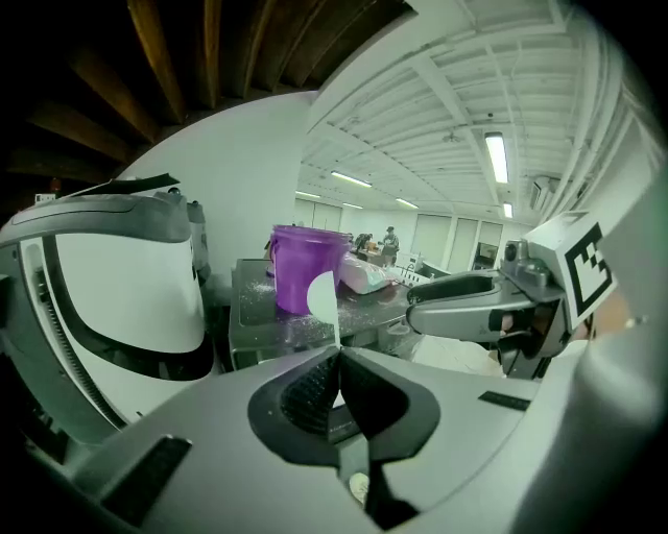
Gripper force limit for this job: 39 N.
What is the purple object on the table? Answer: A bucket
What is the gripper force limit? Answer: 39 N
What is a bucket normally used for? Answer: Holding or carrying things
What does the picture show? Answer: A wide-angle view from a robot's gripper facing a dark table with a purple bucket and a plastic bag on it, with other robot equipment on either side in a white-walled workspace.
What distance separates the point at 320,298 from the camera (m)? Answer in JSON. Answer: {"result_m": 0.13}
